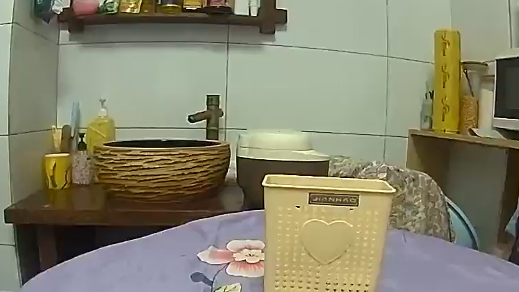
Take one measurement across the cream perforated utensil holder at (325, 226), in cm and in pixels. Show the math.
True size ≈ 12.8 cm
Edges: (266, 246), (382, 251)
Apparent size = √((382 − 266)² + (251 − 246)²) = 116 px
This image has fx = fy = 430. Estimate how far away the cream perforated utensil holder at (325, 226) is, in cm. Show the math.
Distance from the camera = focal length × true size ÷ apparent size = 430 × 12.8 ÷ 116 = 47.4 cm
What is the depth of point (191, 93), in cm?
141.6
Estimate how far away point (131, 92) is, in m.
1.394
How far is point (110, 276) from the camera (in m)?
0.564
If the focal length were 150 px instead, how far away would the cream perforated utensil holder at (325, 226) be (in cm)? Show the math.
Distance from the camera = focal length × true size ÷ apparent size = 150 × 12.8 ÷ 116 = 16.6 cm
